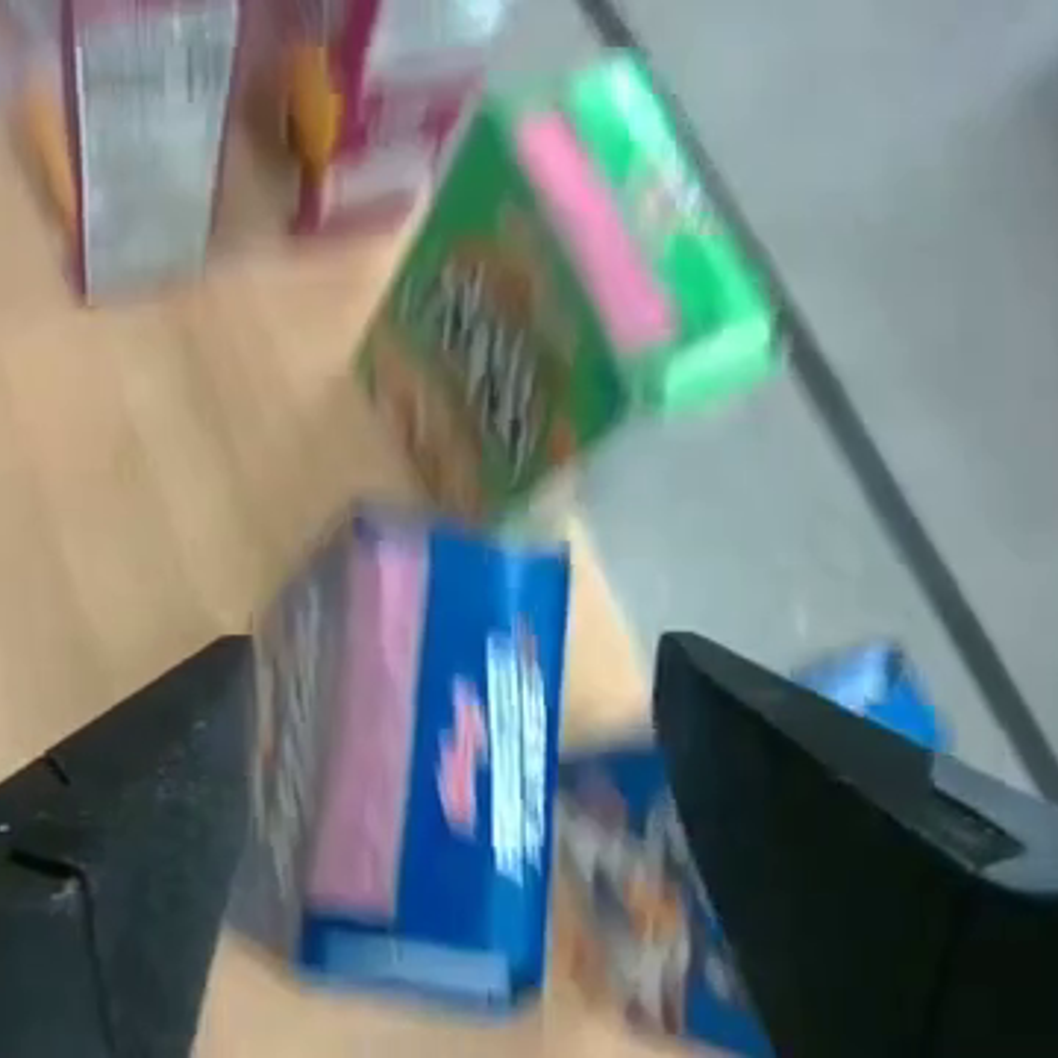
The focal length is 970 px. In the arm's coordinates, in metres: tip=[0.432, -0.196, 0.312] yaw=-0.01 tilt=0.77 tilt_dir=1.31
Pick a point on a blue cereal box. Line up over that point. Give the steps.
Blue cereal box: pixel (650, 959)
Where the gripper would land: (397, 745)
Offset right in the image ≈ 0.077 m
Offset up in the image ≈ -0.035 m
Image right, in the arm's axes = (cos(yaw), sin(yaw)) = (cos(-0.01), sin(-0.01)) = (1.000, -0.010)
Image up, in the arm's axes = (-sin(yaw), cos(yaw)) = (0.010, 1.000)
Move = offset right * image right + offset up * image up = 0.077 * (1.000, -0.010) + (-0.035) * (0.010, 1.000) = (0.077, -0.036) m
New position = tip + move = (0.432, -0.196) + (0.077, -0.036) = (0.509, -0.232) m
Distance to move = sqrt(0.077^2 + (-0.036)^2) = 0.085 m
Lined up already (within 0.02 m)? 0.085 >= 0.02, so no
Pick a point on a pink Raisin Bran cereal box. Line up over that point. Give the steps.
Pink Raisin Bran cereal box: pixel (389, 891)
Where the gripper would land: (397, 745)
Offset right in the image ≈ -0.001 m
Offset up in the image ≈ -0.021 m
Image right, in the arm's axes = (cos(yaw), sin(yaw)) = (cos(-0.01), sin(-0.01)) = (1.000, -0.010)
Image up, in the arm's axes = (-sin(yaw), cos(yaw)) = (0.010, 1.000)
Move = offset right * image right + offset up * image up = -0.001 * (1.000, -0.010) + (-0.021) * (0.010, 1.000) = (-0.001, -0.021) m
New position = tip + move = (0.432, -0.196) + (-0.001, -0.021) = (0.431, -0.217) m
Distance to move = sqrt((-0.001)^2 + (-0.021)^2) = 0.021 m
Lined up already (within 0.02 m)? 0.021 >= 0.02, so no
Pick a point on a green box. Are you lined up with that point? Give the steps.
Green box: pixel (574, 318)
Where the gripper would land: (397, 745)
Offset right in the image ≈ 0.038 m
Offset up in the image ≈ 0.086 m
Image right, in the arm's axes = (cos(yaw), sin(yaw)) = (cos(-0.01), sin(-0.01)) = (1.000, -0.010)
Image up, in the arm's axes = (-sin(yaw), cos(yaw)) = (0.010, 1.000)
Move = offset right * image right + offset up * image up = 0.038 * (1.000, -0.010) + 0.086 * (0.010, 1.000) = (0.039, 0.086) m
New position = tip + move = (0.432, -0.196) + (0.039, 0.086) = (0.471, -0.110) m
Distance to move = sqrt(0.039^2 + 0.086^2) = 0.094 m
Lined up (within 0.02 m)? 0.094 >= 0.02, so no
